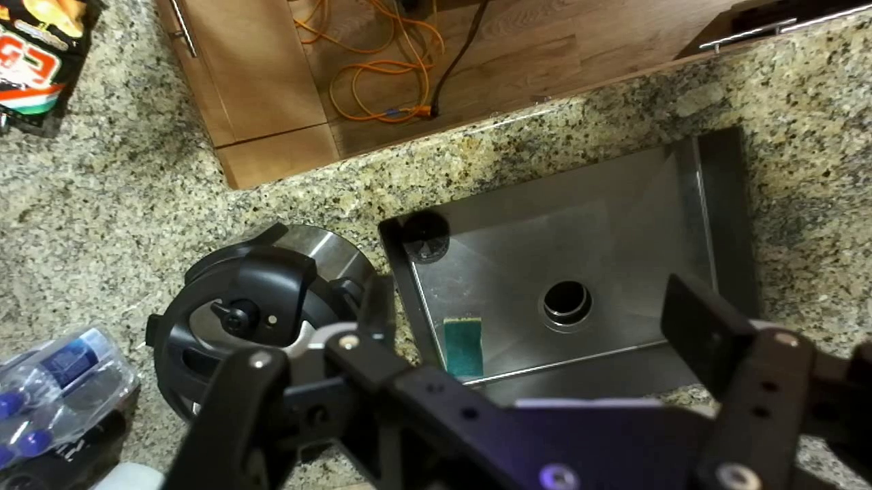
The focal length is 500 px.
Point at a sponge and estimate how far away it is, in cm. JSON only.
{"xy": [464, 346], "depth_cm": 93.6}
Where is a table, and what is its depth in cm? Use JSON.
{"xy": [102, 224], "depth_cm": 74.8}
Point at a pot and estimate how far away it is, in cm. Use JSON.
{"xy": [261, 299], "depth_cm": 49.5}
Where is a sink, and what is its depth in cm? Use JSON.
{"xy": [613, 231], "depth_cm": 85.9}
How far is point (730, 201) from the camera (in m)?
0.735
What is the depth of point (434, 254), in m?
0.890
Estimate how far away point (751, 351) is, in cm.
11.6
